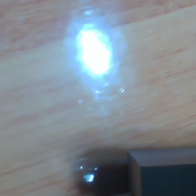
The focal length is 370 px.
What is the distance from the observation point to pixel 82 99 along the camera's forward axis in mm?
215

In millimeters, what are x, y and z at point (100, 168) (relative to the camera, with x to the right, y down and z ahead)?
(2, 41, 214)

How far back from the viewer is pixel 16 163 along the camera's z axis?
0.700 ft

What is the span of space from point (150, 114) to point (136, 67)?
0.03 metres

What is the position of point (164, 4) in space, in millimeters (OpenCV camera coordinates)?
(39, -55, 217)

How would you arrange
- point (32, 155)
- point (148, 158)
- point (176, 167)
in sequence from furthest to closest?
1. point (32, 155)
2. point (148, 158)
3. point (176, 167)

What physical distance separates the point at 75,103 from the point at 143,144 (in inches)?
1.83

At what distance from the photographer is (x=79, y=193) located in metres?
0.21

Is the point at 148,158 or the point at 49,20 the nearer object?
the point at 148,158

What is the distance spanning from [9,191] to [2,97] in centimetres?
5.4

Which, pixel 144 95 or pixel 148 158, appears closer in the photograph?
pixel 148 158

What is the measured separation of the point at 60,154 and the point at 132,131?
0.144 feet

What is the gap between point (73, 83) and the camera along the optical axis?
8.47 inches

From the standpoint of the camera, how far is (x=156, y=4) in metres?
0.22

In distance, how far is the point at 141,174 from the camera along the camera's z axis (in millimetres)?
155

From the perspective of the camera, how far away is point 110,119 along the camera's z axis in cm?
21.5

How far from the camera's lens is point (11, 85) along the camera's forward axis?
214mm

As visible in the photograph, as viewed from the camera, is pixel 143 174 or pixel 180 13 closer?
pixel 143 174

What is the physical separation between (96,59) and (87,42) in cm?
1.1

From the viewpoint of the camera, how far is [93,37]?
216 mm

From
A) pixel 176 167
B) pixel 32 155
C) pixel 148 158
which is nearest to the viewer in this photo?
pixel 176 167

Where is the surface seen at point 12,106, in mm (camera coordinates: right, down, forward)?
(-48, 5, 214)

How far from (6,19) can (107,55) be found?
6.0cm
